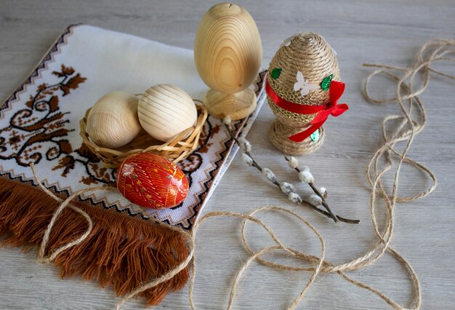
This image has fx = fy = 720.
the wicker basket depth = 26.1 in
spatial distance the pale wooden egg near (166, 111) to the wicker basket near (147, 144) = 2.2 in
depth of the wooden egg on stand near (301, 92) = 23.6 in
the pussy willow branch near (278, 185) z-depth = 25.2 in
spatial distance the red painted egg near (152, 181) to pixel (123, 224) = 2.1 in
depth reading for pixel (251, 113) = 27.8 in
